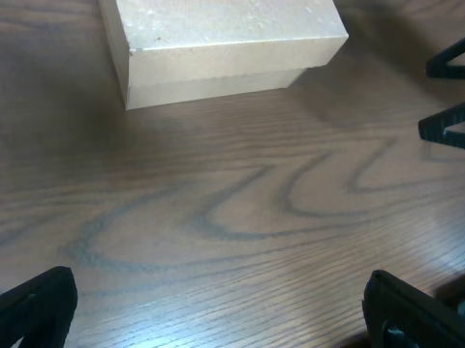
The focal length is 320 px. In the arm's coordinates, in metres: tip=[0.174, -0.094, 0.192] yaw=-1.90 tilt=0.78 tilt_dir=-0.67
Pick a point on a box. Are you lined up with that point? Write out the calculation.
Box: pixel (200, 48)
Where the gripper would land if lowered straight down: (144, 268)
Gap right in the image ≈ 0.019 m
Gap up in the image ≈ 0.159 m
Image right, in the arm's axes = (cos(yaw), sin(yaw)) = (cos(-1.90), sin(-1.90)) = (-0.323, -0.946)
Image up, in the arm's axes = (-sin(yaw), cos(yaw)) = (0.946, -0.323)
Move = gap right × image right + gap up × image up = 0.019 × (-0.323, -0.946) + 0.159 × (0.946, -0.323) = (0.144, -0.069) m
Target = tip + move = (0.174, -0.094) + (0.144, -0.069) = (0.318, -0.163) m
Length of the move = √(0.144² + (-0.069)²) = 0.160 m
Lined up (within 0.02 m)? 0.160 ≥ 0.02, so no
